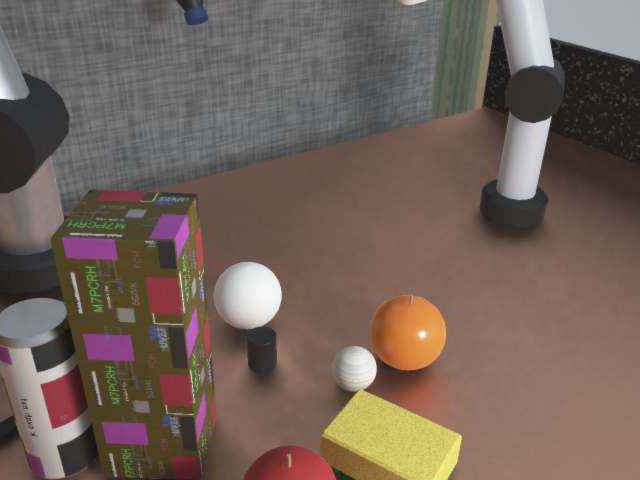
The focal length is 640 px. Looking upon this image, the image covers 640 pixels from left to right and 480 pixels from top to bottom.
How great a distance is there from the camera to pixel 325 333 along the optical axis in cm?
64.2

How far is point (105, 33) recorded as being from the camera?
0.951 meters

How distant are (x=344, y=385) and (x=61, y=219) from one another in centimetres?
37.2

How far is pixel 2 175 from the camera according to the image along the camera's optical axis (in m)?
0.630

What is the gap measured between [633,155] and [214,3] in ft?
2.390

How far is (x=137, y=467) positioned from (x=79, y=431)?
50 millimetres

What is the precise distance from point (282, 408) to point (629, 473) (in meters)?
0.287

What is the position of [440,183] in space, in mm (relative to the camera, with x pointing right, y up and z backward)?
(181, 85, -952)

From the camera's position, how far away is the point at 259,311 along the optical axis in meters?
0.612

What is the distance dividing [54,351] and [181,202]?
0.130 m

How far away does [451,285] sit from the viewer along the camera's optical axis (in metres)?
0.719

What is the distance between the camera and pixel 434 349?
1.862 ft

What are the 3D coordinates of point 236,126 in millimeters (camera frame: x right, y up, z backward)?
(-149, 203, -1149)

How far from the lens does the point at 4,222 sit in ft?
2.210

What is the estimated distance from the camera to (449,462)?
0.469m

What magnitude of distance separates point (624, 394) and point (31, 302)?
503 millimetres

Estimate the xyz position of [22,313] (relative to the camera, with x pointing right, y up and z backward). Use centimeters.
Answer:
(-20.2, -5.0, -44.5)

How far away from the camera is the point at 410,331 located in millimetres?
559
